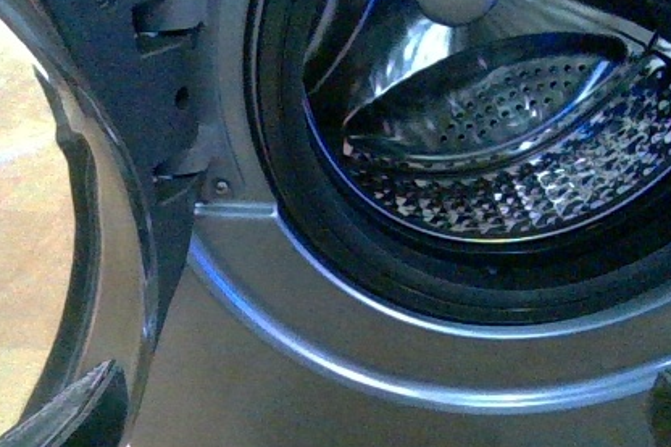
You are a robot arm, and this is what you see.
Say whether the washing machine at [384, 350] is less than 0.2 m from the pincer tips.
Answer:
No.
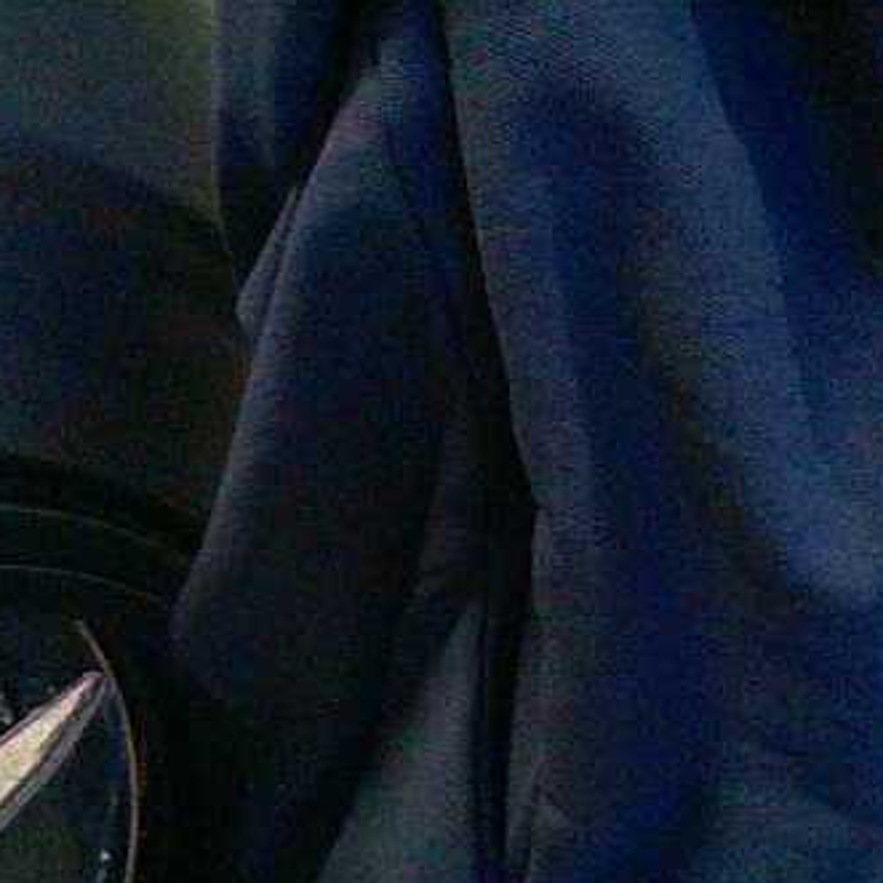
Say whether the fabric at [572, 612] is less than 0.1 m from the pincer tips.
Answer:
Yes.
